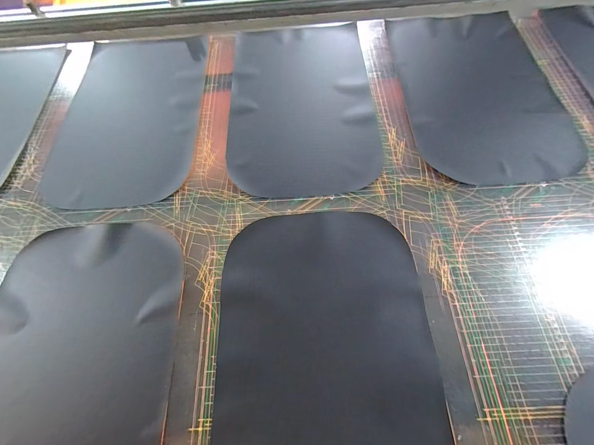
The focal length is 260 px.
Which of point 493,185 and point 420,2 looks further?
point 420,2

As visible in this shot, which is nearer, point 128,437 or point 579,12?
point 128,437

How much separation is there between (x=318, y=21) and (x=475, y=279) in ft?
2.46

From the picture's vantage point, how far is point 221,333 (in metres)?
0.41

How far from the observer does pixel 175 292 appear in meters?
0.43

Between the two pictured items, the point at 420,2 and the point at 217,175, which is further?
the point at 420,2

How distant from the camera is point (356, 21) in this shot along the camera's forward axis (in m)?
0.68

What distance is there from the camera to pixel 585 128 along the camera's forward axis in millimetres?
523

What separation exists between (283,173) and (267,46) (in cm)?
37.5

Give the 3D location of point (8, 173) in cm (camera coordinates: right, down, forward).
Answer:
(-60.5, -10.4, 53.7)

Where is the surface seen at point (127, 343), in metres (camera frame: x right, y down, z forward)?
(-0.271, 0.194, 0.409)

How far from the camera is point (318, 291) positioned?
0.47 metres

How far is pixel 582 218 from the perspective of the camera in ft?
1.45

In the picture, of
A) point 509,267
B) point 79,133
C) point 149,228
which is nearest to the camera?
point 509,267

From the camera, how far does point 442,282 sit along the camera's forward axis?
0.42 meters

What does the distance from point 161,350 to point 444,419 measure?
0.42 m

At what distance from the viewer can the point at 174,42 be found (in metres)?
0.68

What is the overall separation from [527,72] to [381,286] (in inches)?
24.30

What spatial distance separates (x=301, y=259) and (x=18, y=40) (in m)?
0.99

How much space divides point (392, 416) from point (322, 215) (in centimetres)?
33.0

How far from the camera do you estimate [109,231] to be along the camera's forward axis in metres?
0.48

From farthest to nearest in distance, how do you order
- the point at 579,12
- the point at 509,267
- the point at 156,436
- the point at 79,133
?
the point at 579,12 > the point at 79,133 > the point at 509,267 > the point at 156,436

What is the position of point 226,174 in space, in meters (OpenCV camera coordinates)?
(-0.143, -0.098, 0.521)
